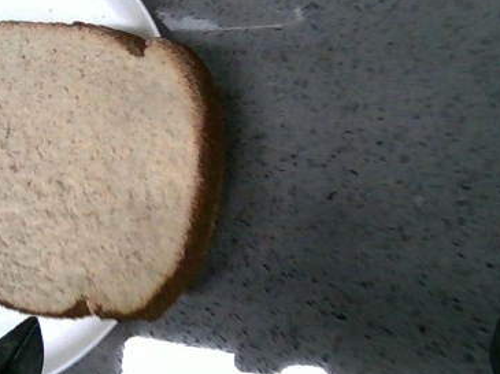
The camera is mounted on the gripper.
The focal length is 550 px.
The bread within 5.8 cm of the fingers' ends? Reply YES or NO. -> NO.
